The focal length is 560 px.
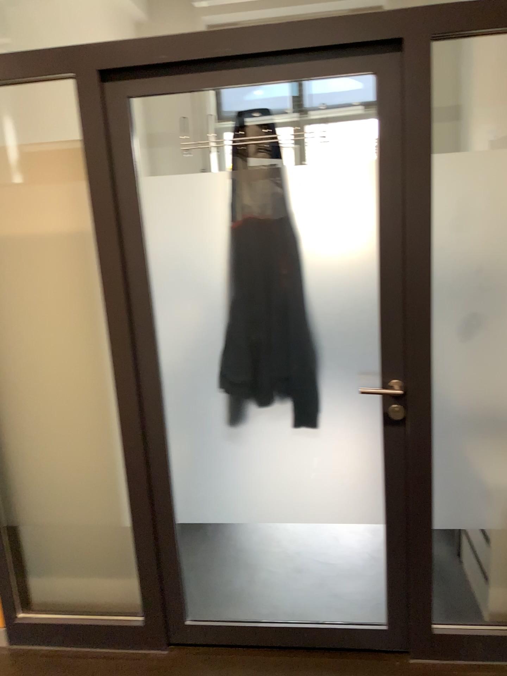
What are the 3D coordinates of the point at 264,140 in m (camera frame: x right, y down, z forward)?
(0.04, -0.61, 1.78)

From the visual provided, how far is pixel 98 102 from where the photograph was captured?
1.71 m

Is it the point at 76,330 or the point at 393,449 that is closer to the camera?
the point at 393,449

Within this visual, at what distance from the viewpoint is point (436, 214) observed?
171 centimetres

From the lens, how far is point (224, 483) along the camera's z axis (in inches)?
78.2

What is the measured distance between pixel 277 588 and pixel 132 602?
0.61 m

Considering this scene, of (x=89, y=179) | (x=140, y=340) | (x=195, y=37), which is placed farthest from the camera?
(x=140, y=340)

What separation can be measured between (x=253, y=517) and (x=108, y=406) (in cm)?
65

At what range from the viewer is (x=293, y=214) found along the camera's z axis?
178 cm

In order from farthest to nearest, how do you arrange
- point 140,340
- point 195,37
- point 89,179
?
point 140,340
point 89,179
point 195,37

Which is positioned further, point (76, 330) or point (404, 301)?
point (76, 330)

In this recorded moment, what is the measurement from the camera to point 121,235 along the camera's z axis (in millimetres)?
1816

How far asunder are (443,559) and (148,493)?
1.30m

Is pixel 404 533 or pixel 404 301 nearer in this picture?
pixel 404 301

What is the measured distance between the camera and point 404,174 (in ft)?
5.45

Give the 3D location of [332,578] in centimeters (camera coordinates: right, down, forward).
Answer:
(35, 108, 245)

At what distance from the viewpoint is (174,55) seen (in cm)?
166

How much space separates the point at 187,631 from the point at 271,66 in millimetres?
2011

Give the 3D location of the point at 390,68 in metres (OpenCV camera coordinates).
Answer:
(0.40, -0.76, 1.62)

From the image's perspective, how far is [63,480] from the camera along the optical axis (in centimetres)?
215

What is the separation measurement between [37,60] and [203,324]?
0.95 m

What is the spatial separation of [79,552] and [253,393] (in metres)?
1.00

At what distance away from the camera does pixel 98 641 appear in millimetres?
2148
